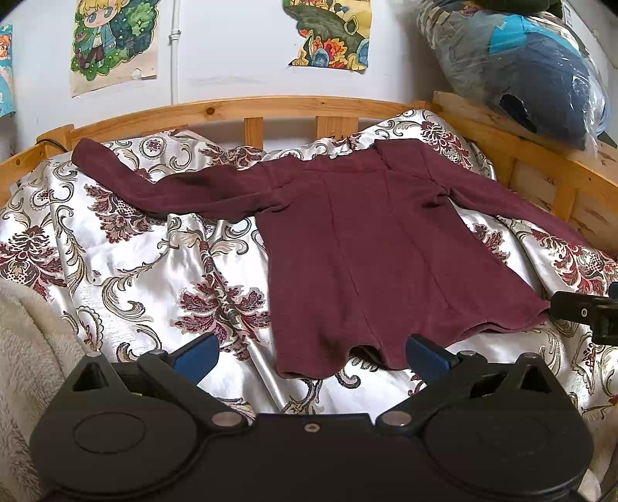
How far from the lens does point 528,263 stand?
355mm

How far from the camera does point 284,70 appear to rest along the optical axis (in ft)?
2.097

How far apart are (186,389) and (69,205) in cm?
44.4

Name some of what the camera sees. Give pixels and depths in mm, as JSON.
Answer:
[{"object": "shiny patterned bedspread", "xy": [127, 262], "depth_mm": 352}]

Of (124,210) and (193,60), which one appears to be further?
(193,60)

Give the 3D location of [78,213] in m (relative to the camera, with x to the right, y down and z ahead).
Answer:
(-0.360, -0.082, 0.334)

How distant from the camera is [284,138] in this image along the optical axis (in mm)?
706

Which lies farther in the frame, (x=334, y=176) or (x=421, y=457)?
(x=334, y=176)

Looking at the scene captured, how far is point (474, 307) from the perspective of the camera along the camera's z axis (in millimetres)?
319

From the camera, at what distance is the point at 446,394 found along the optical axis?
2.68 inches

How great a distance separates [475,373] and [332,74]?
832 millimetres

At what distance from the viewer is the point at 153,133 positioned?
56.8 cm

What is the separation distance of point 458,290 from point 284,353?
9.55 inches

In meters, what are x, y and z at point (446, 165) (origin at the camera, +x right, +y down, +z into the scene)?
(0.287, -0.217, 0.548)

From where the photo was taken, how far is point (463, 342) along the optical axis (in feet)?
0.868

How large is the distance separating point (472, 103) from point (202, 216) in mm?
730

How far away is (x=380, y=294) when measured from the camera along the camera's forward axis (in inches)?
13.79
